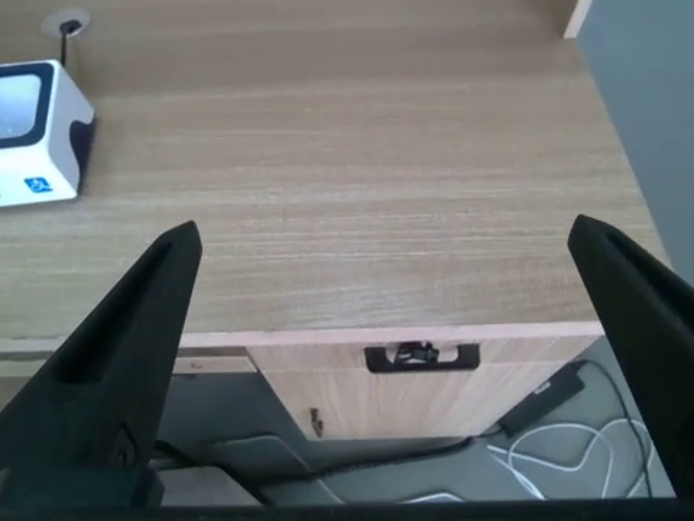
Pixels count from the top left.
Looking through the camera, the drawer latch at column 412, row 355 is about 40.8 cm away.
Looking at the point at column 221, row 86 and the scanner at column 9, row 130, the camera sits closer to the scanner at column 9, row 130.
Checking the point at column 671, row 75 against the point at column 139, row 214, the farther from the camera turns out to be the point at column 671, row 75.
Going straight from the point at column 159, row 89 to the point at column 139, row 214 covers 17.2 cm.
Seen from the camera, the point at column 62, row 60 lies at a depth of 53.8 cm.
Depth comparison of the point at column 456, row 212 and the point at column 159, row 89: the farther is the point at column 159, row 89.
The range from the camera to the point at column 245, row 384 is 107.4 cm.
